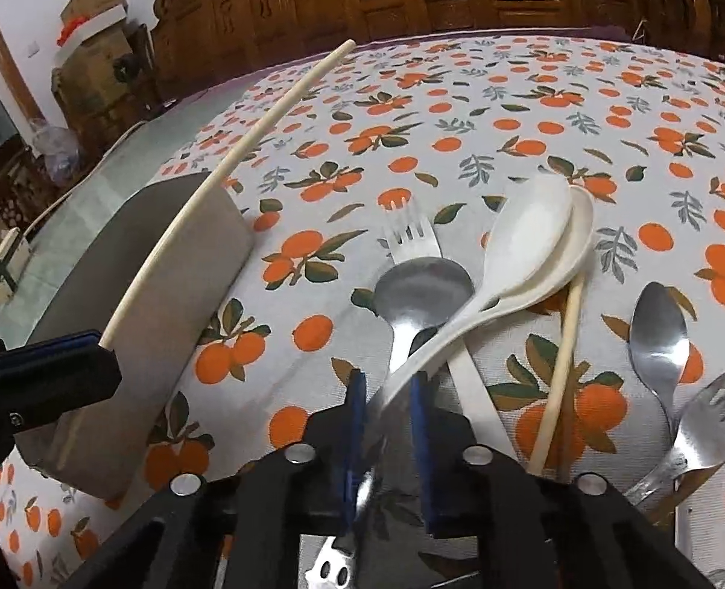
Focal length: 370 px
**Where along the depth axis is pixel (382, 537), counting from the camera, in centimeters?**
11.1 cm

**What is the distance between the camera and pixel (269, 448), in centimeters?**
14.7 cm

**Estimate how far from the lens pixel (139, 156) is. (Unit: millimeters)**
593 mm

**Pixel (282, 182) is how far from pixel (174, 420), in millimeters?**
200 mm

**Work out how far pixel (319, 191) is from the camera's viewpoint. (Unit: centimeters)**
26.0 cm

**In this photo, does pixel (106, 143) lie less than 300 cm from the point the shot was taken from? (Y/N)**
Y

